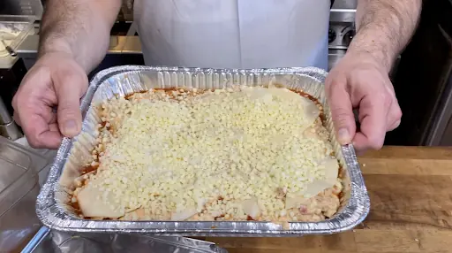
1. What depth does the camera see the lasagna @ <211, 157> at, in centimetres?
71.2 cm
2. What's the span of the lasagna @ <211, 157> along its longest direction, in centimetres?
27.5 cm
